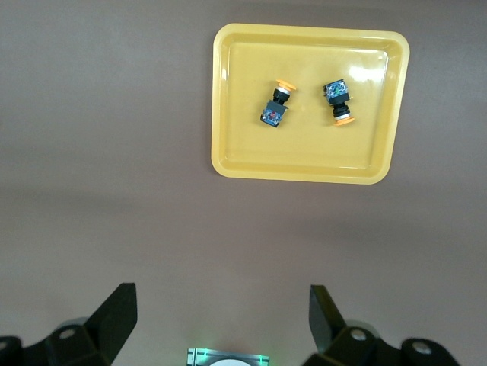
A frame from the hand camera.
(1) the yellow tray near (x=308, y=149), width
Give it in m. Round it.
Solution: About 0.33 m.
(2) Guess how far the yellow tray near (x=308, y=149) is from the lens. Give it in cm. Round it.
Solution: About 57 cm.
